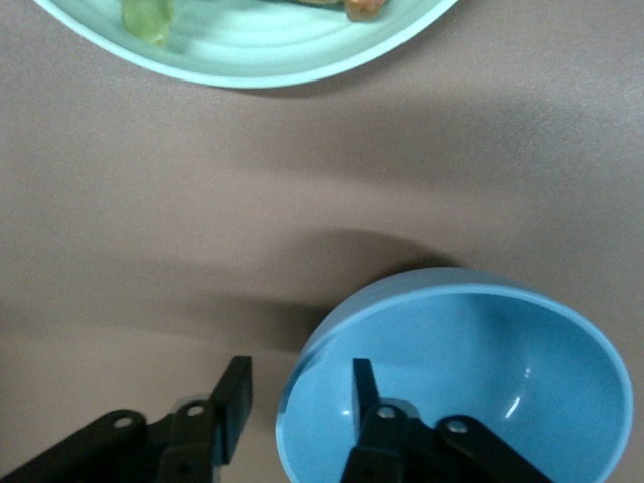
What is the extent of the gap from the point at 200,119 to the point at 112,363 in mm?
142

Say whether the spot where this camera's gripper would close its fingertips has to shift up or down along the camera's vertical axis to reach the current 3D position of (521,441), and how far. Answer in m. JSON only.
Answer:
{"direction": "down", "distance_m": 0.029}

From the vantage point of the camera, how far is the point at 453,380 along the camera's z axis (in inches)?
7.87

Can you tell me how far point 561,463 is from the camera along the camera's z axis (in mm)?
164

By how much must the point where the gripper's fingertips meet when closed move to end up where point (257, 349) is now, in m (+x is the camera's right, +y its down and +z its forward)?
(-0.025, -0.008, 0.040)

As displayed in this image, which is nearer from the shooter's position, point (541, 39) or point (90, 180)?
point (541, 39)

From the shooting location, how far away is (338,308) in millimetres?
153

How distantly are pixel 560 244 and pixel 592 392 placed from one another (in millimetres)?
64

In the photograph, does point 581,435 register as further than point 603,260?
No

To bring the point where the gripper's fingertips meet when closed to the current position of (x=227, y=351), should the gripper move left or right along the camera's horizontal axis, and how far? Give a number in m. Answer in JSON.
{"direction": "left", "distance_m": 0.041}

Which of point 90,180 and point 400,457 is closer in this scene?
point 400,457

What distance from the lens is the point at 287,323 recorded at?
0.650 feet

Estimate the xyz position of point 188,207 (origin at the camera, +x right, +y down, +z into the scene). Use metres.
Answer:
(-0.062, -0.017, 0.177)

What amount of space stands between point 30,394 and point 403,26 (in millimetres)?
266

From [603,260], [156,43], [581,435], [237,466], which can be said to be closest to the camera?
[156,43]

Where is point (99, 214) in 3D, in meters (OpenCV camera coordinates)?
(-0.105, -0.014, 0.179)

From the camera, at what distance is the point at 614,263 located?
7.14 inches

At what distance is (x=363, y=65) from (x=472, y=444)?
13.6 cm

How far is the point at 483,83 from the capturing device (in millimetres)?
155

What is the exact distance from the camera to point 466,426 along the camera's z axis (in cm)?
10.7

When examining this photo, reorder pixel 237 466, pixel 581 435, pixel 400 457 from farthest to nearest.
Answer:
pixel 237 466
pixel 581 435
pixel 400 457

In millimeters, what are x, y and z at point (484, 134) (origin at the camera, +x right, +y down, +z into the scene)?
(67, -47, 162)

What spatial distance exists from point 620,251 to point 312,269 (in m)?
0.14

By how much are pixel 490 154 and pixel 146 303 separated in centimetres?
17.7

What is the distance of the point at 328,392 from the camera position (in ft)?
0.64

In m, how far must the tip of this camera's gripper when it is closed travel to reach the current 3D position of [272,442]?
0.09

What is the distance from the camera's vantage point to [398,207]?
17.5cm
